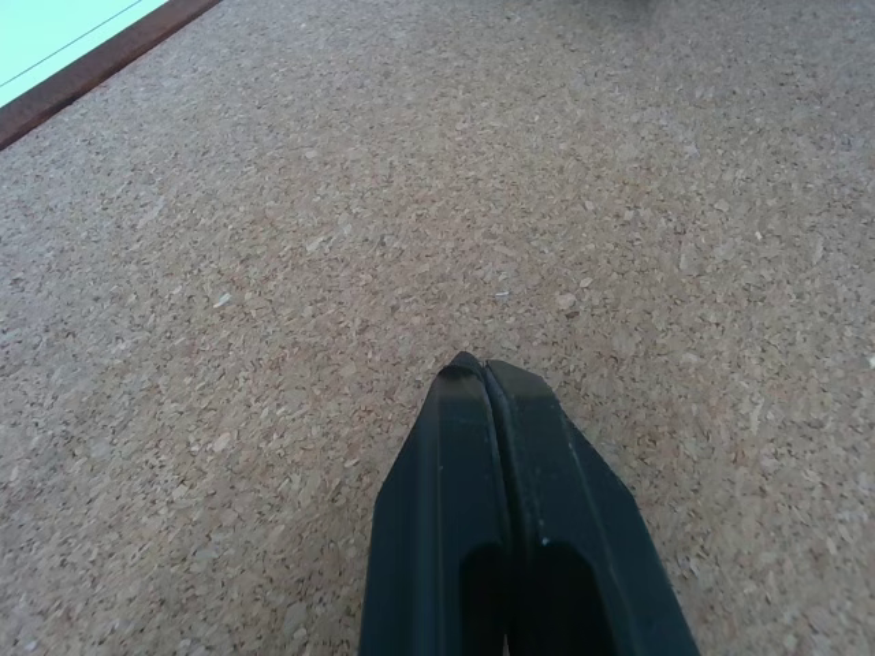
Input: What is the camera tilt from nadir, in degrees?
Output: roughly 35 deg
